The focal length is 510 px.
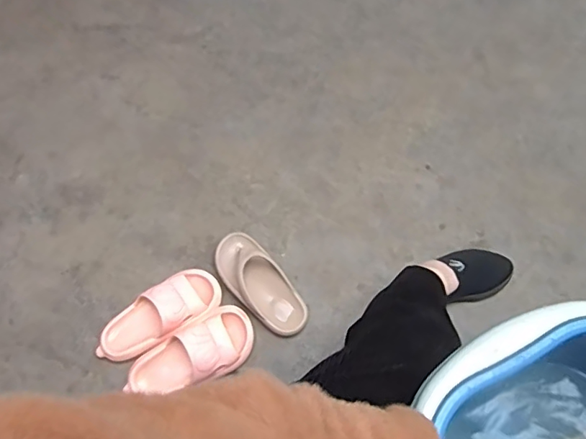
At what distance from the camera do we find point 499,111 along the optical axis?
1.205 m

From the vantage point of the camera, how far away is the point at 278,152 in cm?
117.5

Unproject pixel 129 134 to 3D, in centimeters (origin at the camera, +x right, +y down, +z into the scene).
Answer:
(-37.6, -19.5, 116.8)

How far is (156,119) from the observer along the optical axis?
1.194 m

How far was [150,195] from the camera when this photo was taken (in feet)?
3.570

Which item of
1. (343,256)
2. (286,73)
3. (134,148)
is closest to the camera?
(343,256)

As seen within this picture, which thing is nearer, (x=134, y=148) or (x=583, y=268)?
(x=583, y=268)

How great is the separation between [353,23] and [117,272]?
89.1cm

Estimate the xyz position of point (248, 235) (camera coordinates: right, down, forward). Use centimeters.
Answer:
(-9.0, 3.2, 101.6)

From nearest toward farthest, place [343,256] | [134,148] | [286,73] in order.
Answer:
[343,256], [134,148], [286,73]

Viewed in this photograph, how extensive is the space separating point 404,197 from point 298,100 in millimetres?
368

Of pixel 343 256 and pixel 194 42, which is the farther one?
pixel 194 42

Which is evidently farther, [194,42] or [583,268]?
[194,42]

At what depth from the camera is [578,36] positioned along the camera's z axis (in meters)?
1.341

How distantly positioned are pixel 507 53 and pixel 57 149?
1142 mm

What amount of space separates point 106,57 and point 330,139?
25.05 inches

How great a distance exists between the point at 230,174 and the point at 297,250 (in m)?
0.240

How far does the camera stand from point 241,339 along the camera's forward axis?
0.908 meters

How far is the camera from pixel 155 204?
1.081 metres

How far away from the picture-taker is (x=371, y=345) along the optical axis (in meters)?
0.540

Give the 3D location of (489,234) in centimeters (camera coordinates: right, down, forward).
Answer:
(40.6, 3.2, 104.9)

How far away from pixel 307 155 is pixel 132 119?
0.423 m

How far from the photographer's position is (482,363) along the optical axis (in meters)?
0.475
